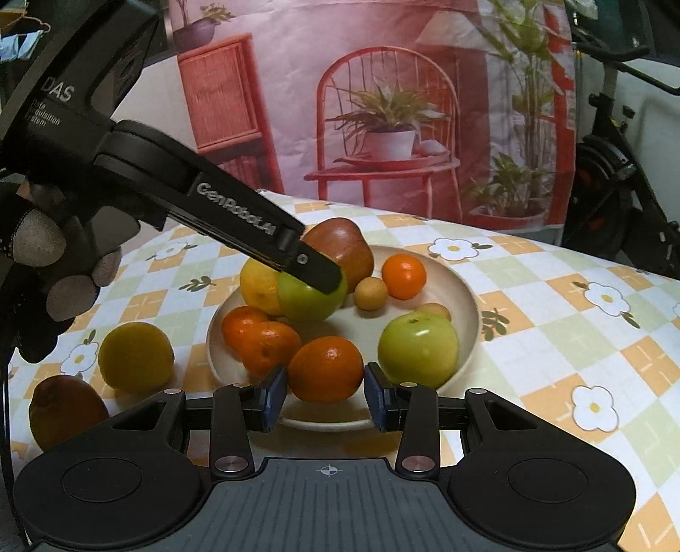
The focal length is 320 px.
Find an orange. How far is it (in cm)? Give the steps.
Location: (326, 369)
Edge pixels: (321, 337), (329, 403)
Size in pixels = √((329 - 321)² + (403 - 337)²) = 66 px
Real size ≈ 3.0 cm
Distance from the camera = focal length × real size / size in pixels = 320 × 3.0 / 66 = 14.5 cm
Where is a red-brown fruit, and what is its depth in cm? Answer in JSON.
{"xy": [66, 412], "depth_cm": 13.8}
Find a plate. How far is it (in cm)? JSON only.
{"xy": [467, 306], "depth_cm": 21.2}
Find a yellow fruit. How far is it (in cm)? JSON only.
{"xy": [136, 356], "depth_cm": 18.6}
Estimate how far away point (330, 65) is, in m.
0.651
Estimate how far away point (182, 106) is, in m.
0.907
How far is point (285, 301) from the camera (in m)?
0.202
